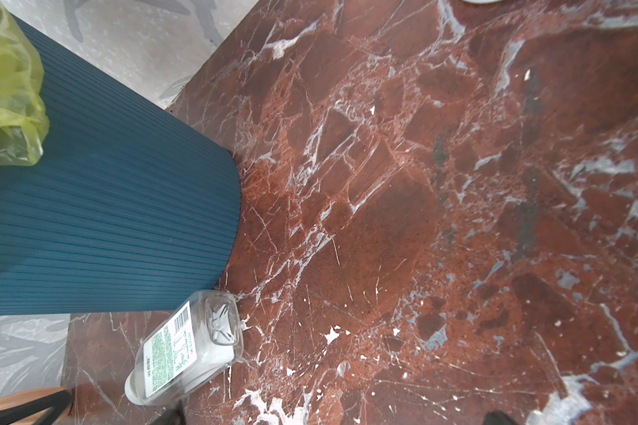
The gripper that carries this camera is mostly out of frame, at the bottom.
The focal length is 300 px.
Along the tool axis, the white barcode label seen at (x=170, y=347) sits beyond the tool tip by 15.4 cm.
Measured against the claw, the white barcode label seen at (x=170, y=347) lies left.
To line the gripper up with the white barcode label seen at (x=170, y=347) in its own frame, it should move 14.7 cm left and 11.3 cm down.
